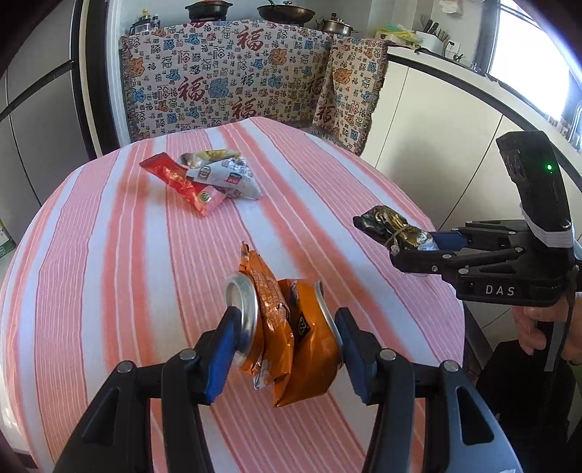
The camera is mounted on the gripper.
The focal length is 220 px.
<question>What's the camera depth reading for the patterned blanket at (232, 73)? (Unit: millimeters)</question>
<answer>Its depth is about 717 millimetres.</answer>
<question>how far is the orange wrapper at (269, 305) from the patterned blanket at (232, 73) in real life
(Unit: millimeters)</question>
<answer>About 1030 millimetres, straight-line.</answer>
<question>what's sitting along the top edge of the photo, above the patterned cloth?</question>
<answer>Those are dark pots and pans.</answer>
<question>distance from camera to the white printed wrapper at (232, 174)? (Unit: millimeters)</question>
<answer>236 millimetres or so.</answer>
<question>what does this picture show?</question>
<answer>Two black grippers are handling crumpled, shiny packets over a pink striped surface in what looks like a home kitchen area.</answer>
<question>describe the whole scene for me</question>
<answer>A surface with a pink and white striped cover has a few shiny, crumpled packets on it, and a black gripper in the foreground is around an orange one. Another black gripper, with a person's hand by it, comes in from the right holding a dark and gold packet. Behind are a floral cloth with Chinese characters, some cookware and a white cabinet.</answer>
